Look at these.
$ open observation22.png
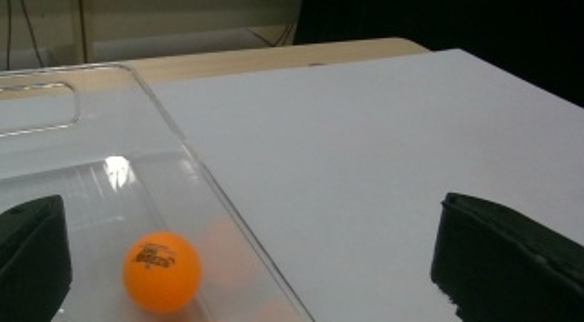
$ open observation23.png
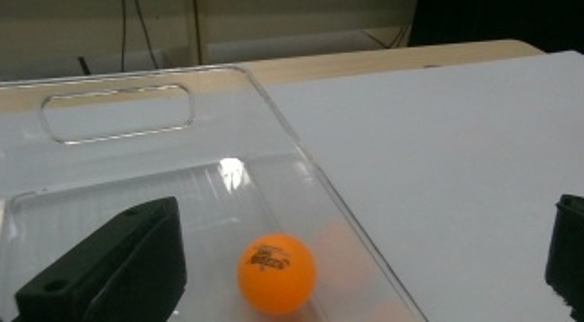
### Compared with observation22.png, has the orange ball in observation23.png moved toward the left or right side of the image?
right

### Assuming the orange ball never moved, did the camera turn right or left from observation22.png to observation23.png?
left

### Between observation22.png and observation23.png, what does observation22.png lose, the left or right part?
left

